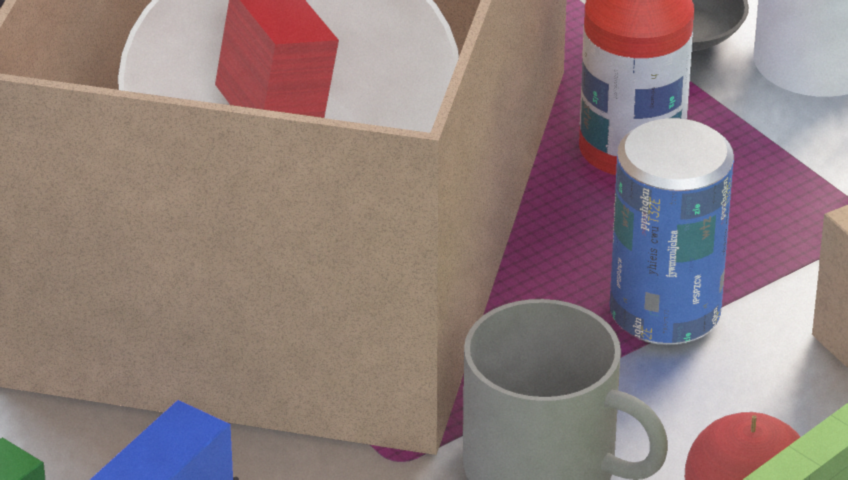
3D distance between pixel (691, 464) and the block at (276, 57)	33 centimeters
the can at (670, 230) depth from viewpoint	176 centimeters
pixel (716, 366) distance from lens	181 centimeters
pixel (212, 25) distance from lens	185 centimeters
